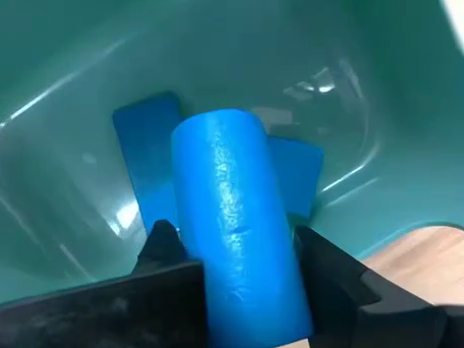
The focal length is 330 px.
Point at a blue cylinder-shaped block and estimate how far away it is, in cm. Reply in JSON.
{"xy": [235, 232], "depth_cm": 8.0}
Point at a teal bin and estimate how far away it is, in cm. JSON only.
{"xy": [437, 125], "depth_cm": 13.0}
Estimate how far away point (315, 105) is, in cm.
15.8
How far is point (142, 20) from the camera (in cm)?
14.0
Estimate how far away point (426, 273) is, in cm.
19.1
